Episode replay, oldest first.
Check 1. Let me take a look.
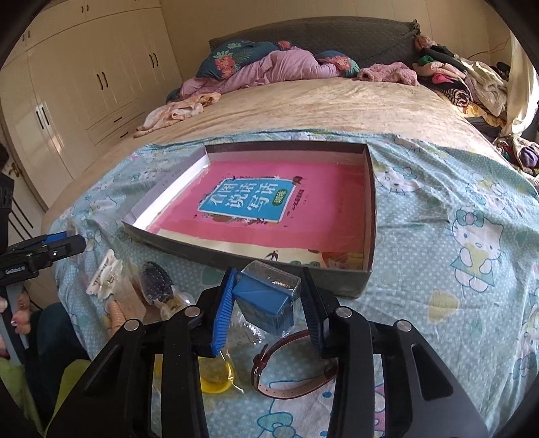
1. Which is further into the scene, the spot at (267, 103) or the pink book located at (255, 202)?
the spot at (267, 103)
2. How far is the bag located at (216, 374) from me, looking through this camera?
5.1 inches
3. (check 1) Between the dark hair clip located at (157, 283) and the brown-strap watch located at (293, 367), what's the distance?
5.9 inches
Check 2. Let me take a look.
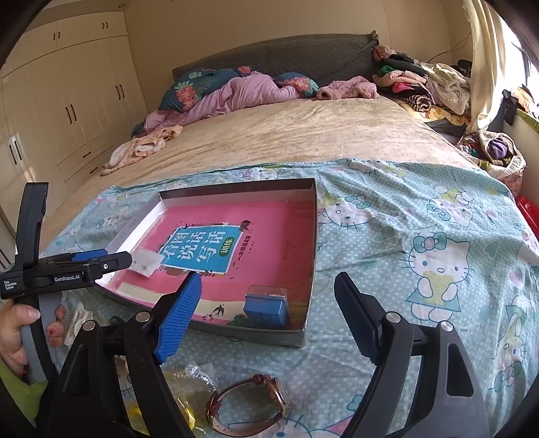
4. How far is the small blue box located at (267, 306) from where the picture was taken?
5.6 inches
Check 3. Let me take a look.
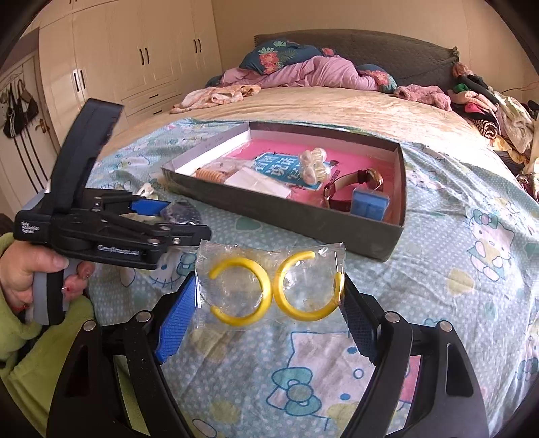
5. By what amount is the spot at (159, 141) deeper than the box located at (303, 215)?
13.3 inches
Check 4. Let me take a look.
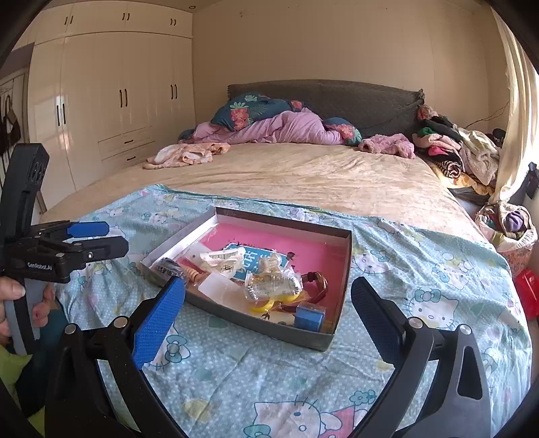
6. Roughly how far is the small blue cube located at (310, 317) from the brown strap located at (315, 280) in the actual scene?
3.7 inches
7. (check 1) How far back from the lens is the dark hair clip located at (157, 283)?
7.2 inches
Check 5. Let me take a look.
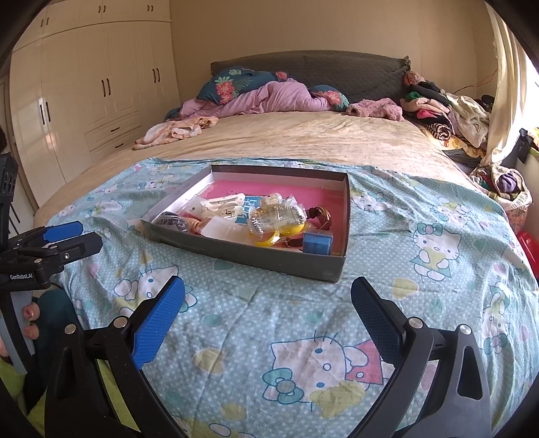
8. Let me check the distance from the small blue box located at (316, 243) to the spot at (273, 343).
4.4 inches
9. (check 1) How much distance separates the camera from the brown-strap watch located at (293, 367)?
5.2 inches
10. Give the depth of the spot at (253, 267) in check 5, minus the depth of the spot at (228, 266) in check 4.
-2.3 inches
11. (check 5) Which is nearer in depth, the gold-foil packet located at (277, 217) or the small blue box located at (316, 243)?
the small blue box
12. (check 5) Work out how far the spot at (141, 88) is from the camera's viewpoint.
71.5 inches
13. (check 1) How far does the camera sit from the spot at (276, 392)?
4.6 inches
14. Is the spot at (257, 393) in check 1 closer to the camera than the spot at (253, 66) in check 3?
yes
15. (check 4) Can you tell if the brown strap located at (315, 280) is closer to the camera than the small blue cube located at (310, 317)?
no
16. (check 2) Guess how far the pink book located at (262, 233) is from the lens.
10.8 inches
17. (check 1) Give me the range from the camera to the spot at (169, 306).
5.9 inches
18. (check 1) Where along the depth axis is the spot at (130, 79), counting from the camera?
61.5 inches
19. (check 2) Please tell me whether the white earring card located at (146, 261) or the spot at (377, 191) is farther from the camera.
the spot at (377, 191)
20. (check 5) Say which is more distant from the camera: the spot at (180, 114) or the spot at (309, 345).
the spot at (180, 114)
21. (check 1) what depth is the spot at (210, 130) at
22.9 inches
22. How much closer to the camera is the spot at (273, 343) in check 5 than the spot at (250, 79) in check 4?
76.3 inches
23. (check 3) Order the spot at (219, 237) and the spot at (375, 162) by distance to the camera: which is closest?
the spot at (219, 237)
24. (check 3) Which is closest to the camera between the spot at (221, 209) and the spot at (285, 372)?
the spot at (285, 372)
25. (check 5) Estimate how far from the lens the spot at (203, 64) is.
80.6 inches
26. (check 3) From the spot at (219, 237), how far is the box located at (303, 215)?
3.5 inches
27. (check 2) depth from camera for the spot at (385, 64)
43.1 inches
